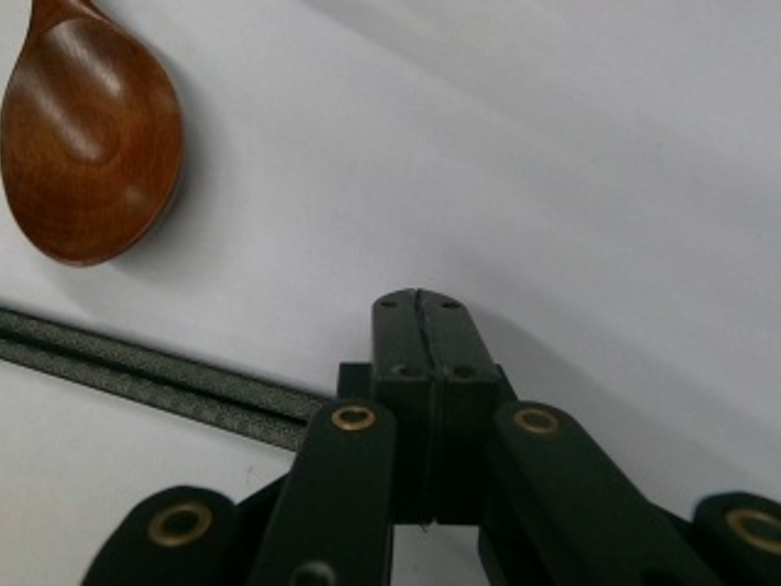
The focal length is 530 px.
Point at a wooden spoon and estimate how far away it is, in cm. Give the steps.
Pixel: (89, 123)
Edge pixels: (1, 133), (179, 133)
Apparent size = 179 - 1 = 178 px
Real size: about 4.1 cm
Depth = focal length * real size / apparent size = 530 * 4.1 / 178 = 12.2 cm
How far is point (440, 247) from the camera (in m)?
0.114
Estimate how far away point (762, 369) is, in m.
0.104
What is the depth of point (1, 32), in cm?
13.7
